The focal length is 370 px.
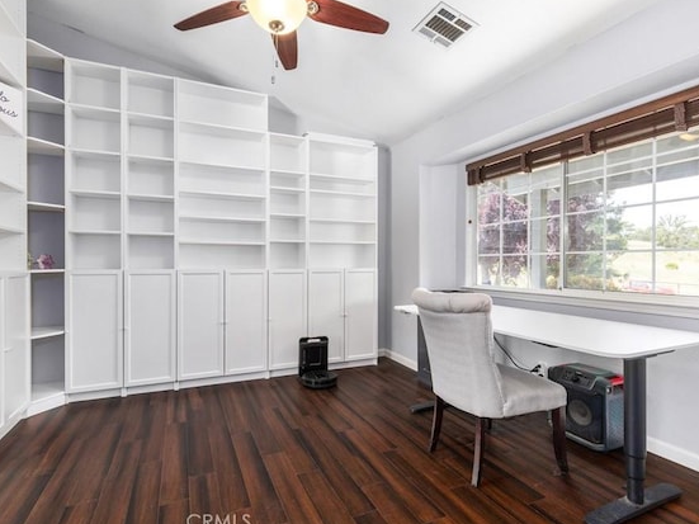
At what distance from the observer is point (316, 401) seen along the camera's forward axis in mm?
3054

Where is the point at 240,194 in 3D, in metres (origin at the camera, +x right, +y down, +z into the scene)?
(-1.07, -0.65, 3.62)

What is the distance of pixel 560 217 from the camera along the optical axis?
307 cm

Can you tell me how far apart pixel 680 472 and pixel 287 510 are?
83.7 inches

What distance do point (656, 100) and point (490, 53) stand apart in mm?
1058

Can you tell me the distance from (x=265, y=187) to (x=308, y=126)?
1.03 metres

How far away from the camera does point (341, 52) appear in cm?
294

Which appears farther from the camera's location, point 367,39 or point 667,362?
point 367,39

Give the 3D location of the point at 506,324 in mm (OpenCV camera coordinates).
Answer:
(938, 371, 2260)

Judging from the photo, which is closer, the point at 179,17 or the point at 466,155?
the point at 179,17

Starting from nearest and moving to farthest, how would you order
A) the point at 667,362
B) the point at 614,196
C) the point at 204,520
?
1. the point at 204,520
2. the point at 667,362
3. the point at 614,196

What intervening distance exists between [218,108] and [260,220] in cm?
117

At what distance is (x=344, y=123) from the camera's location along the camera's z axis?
419cm

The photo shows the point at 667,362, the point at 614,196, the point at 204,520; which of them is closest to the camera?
the point at 204,520

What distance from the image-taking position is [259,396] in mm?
3158

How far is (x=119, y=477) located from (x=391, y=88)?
133 inches

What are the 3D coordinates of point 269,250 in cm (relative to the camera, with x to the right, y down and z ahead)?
(-82, -12, 382)

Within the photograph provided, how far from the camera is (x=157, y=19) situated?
9.65ft

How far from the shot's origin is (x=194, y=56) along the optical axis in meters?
3.41

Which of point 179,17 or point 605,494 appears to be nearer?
point 605,494

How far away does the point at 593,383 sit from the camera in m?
2.34

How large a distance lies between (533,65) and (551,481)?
2687mm

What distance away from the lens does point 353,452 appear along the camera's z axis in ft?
7.33
